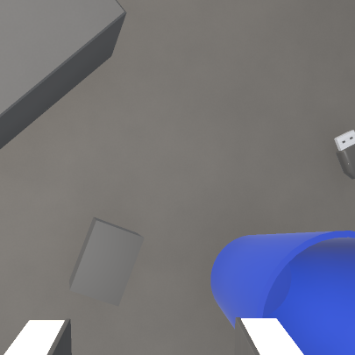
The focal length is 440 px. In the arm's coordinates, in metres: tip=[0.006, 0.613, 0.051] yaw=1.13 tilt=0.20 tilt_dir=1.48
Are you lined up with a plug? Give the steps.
Plug: at (352, 155)
Going straight down, the gripper lands at: (118, 281)
Error right in the picture: about 0.158 m
Error up in the picture: about 0.072 m
Picture right, in the arm's axes = (cos(yaw), sin(yaw)) = (cos(1.13), sin(1.13)) = (0.427, 0.904)
Picture up, in the arm's axes = (-sin(yaw), cos(yaw)) = (-0.904, 0.427)
Move = error right * picture right + error up * picture up = 0.158 * (0.427, 0.904) + 0.072 * (-0.904, 0.427) = (0.002, 0.174) m
New position = tip + move = (0.006, 0.613) + (0.002, 0.174) = (0.008, 0.787) m
Length of the move = sqrt(0.002^2 + 0.174^2) = 0.174 m
Lined up (within 0.02 m)? 0.174 >= 0.02, so no
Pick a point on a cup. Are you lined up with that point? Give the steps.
Cup: at (326, 298)
Going straight down, the gripper lands at: (118, 281)
Error right in the picture: about 0.122 m
Error up in the picture: about -0.014 m
Picture right, in the arm's axes = (cos(yaw), sin(yaw)) = (cos(1.13), sin(1.13)) = (0.427, 0.904)
Picture up, in the arm's axes = (-sin(yaw), cos(yaw)) = (-0.904, 0.427)
Move = error right * picture right + error up * picture up = 0.122 * (0.427, 0.904) + (-0.014) * (-0.904, 0.427) = (0.065, 0.104) m
New position = tip + move = (0.006, 0.613) + (0.065, 0.104) = (0.071, 0.717) m
Length of the move = sqrt(0.065^2 + 0.104^2) = 0.123 m
Lined up (within 0.02 m)? 0.123 >= 0.02, so no
